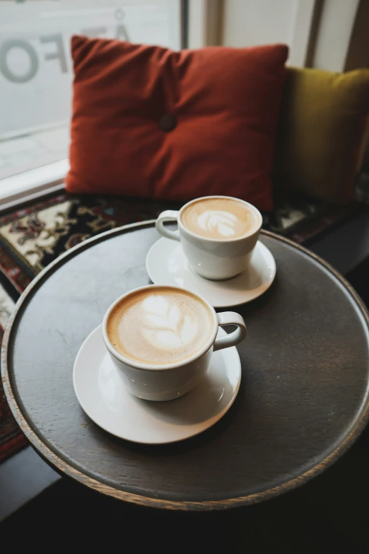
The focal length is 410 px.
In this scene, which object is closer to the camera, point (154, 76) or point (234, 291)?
point (234, 291)

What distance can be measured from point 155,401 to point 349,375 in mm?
269

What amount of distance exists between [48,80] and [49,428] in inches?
54.9

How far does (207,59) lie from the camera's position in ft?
3.76

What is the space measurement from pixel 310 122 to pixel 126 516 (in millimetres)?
1094

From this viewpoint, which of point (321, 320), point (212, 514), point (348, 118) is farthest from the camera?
point (348, 118)

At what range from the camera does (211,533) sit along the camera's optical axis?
0.83 metres

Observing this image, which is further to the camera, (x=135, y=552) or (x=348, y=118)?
(x=348, y=118)

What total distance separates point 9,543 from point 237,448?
56 cm

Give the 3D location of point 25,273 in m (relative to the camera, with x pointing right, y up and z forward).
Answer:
(-0.39, 0.01, 1.01)

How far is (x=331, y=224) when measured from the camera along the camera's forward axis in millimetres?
1188

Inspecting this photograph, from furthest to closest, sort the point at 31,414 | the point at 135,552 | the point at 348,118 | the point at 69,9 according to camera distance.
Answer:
the point at 69,9 → the point at 348,118 → the point at 135,552 → the point at 31,414

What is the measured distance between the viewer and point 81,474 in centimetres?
45

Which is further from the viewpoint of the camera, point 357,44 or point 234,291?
point 357,44

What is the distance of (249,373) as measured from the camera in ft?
1.84

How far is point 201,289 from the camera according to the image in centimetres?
66

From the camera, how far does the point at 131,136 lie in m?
1.15

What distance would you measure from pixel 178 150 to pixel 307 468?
90 centimetres

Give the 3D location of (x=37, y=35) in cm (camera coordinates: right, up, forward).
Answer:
(-50, 83, 140)

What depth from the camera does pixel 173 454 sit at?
18.3 inches

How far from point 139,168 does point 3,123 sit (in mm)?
655

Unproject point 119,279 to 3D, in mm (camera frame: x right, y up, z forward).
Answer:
(-114, -5, 711)

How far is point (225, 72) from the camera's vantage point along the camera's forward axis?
1.12m
